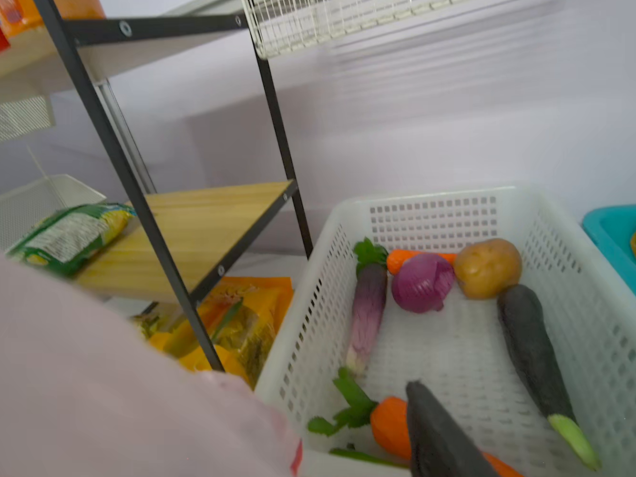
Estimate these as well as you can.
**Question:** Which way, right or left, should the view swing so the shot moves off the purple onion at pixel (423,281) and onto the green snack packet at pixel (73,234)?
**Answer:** left

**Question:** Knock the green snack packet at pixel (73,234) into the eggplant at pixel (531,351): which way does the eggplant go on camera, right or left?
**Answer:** right

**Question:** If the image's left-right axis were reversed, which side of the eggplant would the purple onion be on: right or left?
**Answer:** right

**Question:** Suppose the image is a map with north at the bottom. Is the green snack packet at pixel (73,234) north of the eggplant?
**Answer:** no

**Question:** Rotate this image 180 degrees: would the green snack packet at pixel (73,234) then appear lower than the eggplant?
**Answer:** yes

